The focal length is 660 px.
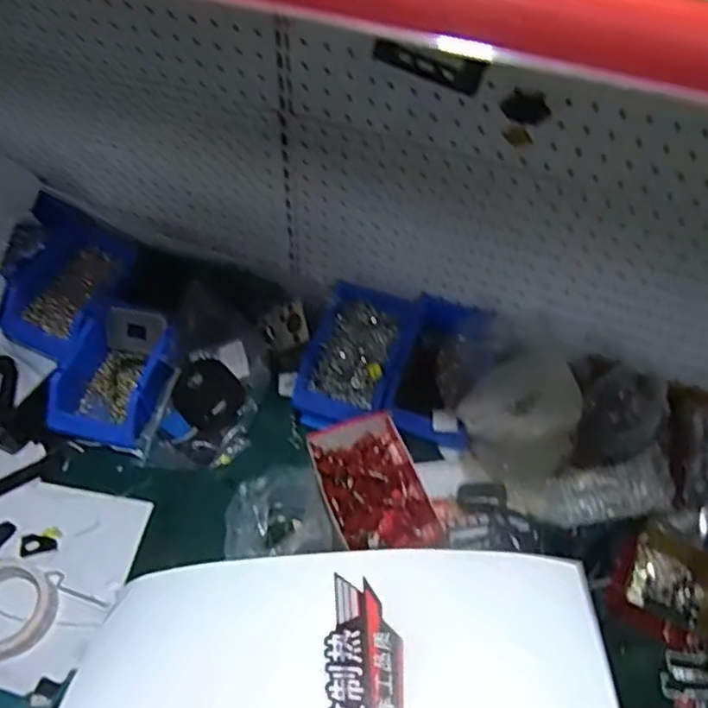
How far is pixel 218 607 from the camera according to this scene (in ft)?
1.74

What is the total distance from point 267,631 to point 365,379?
15.16 inches

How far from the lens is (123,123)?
0.87m

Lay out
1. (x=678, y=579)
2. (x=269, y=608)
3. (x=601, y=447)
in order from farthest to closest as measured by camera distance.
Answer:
(x=601, y=447) > (x=678, y=579) > (x=269, y=608)

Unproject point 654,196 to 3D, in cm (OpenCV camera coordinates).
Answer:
(30.3, -15.9, 66.2)

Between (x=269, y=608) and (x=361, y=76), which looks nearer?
(x=269, y=608)

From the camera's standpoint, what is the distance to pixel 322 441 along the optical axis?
0.80 metres

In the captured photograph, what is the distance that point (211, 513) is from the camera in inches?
32.00

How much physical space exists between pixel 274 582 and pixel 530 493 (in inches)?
14.69

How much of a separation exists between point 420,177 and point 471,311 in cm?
22.8

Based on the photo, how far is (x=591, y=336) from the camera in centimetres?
85.6

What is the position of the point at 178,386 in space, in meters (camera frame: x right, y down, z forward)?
(-0.234, 0.043, 0.876)

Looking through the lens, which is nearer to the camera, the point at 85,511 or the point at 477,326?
the point at 85,511

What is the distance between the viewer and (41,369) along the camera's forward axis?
893mm

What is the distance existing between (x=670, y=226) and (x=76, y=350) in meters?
0.70

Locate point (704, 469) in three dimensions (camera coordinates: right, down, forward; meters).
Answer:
(0.422, 0.139, 0.790)

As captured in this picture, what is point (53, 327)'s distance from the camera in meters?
0.90

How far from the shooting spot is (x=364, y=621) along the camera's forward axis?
0.48 m

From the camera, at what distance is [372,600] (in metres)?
0.49

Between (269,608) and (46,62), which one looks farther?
(46,62)

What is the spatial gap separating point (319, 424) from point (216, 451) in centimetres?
13.3

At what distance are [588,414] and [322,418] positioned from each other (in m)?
0.35

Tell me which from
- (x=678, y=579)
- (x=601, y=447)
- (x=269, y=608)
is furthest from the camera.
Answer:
(x=601, y=447)
